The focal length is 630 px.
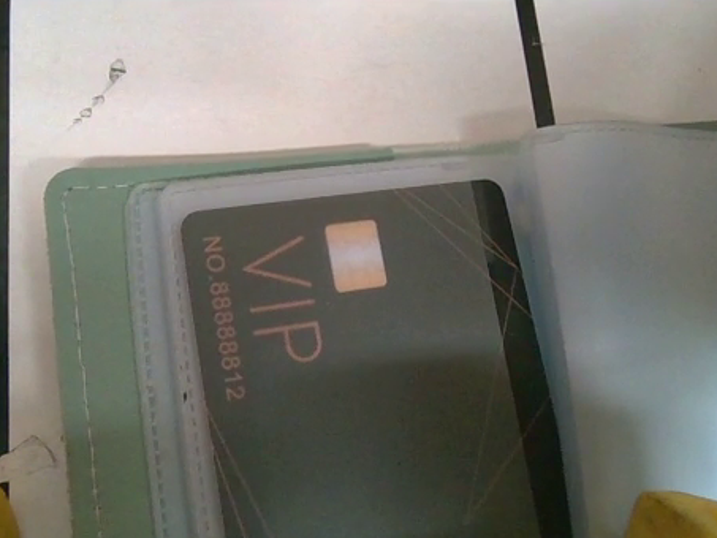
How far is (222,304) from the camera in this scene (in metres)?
0.094

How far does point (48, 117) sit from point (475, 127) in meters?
0.077

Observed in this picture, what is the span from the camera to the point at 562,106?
0.125m

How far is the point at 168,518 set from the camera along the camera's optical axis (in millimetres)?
87

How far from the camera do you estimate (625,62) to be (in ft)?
0.427

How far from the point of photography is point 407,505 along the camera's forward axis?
3.64 inches

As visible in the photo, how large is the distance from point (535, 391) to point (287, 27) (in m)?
0.079

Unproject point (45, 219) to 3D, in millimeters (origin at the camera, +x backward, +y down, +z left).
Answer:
(-101, -8, 52)

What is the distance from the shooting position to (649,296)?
10.5 cm

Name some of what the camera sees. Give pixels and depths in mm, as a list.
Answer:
- card holder [100, 434]: 89 mm

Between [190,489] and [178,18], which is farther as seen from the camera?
[178,18]

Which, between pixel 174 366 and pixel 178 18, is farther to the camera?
pixel 178 18

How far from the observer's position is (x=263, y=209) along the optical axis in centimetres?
9.9

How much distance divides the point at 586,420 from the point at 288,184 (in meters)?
0.059

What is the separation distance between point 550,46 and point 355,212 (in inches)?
2.28

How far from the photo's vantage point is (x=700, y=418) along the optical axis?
102mm

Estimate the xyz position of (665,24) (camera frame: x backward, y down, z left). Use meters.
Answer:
(-0.134, -0.050, -0.063)
